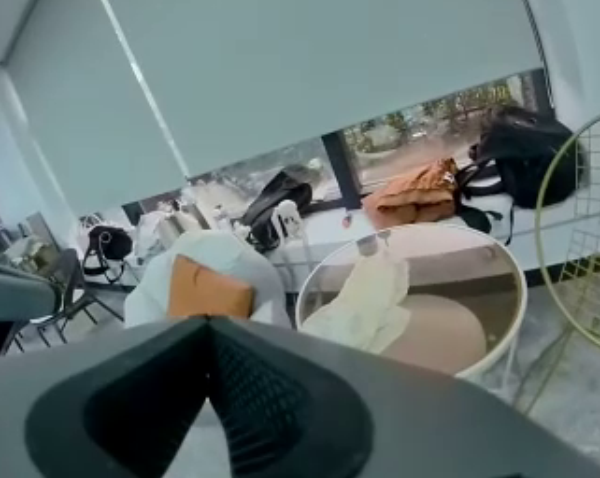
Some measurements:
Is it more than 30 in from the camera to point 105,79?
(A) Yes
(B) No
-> A
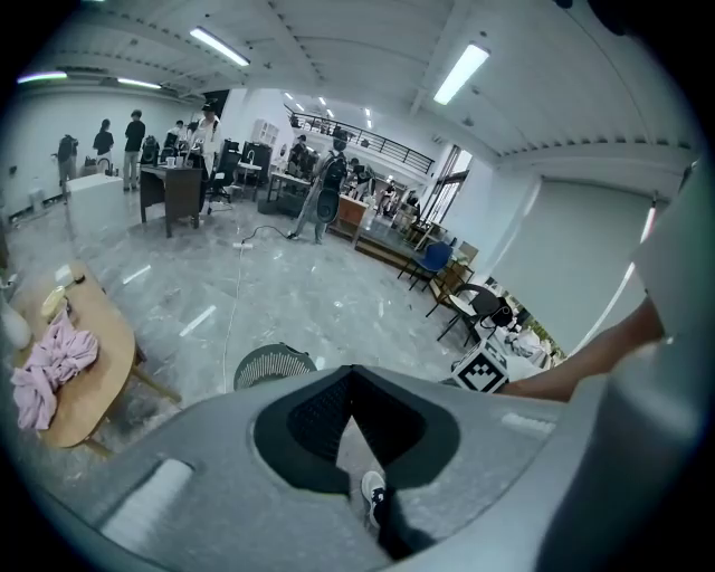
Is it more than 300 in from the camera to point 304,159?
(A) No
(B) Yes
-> A
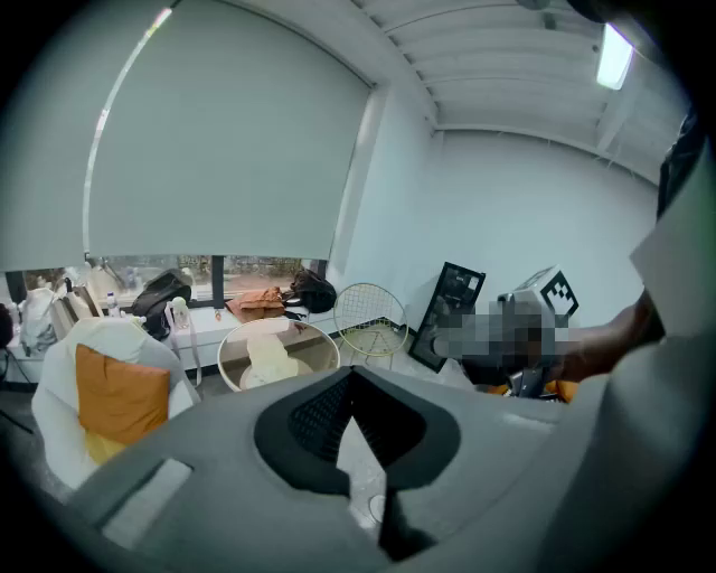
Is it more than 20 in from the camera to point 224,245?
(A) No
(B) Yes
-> B
